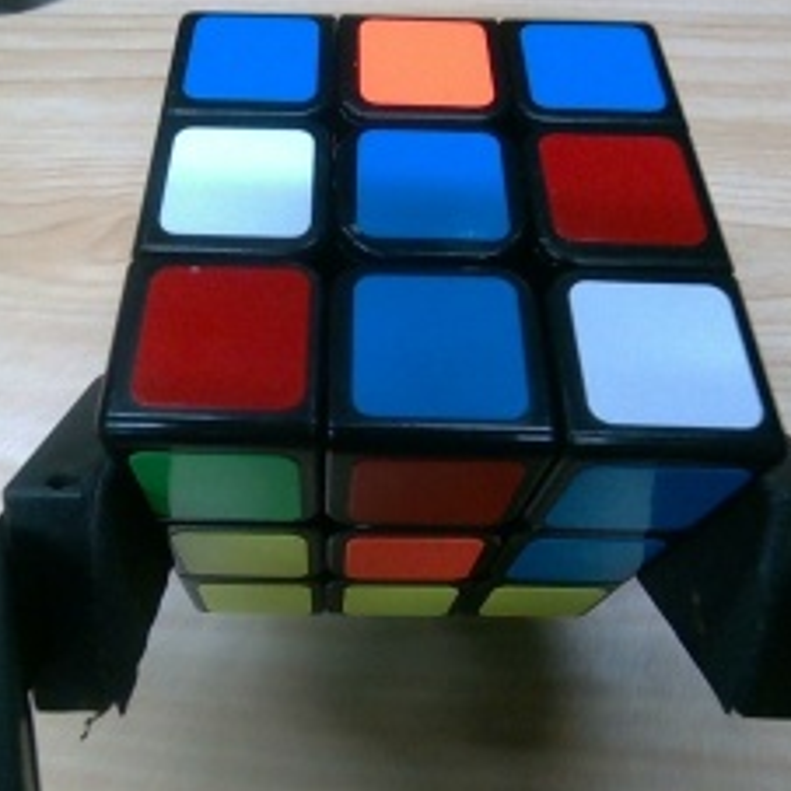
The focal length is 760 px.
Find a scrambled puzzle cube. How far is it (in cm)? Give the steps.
Pixel: (439, 407)
Endpoints: (119, 310), (745, 324)
Apparent size = √((745 − 119)² + (324 − 310)²) = 626 px
Actual size ≈ 5.4 cm
Distance = focal length × actual size / apparent size = 760 × 5.4 / 626 = 6.6 cm
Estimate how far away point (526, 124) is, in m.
0.075
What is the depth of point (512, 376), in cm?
6.2
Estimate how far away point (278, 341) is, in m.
0.064
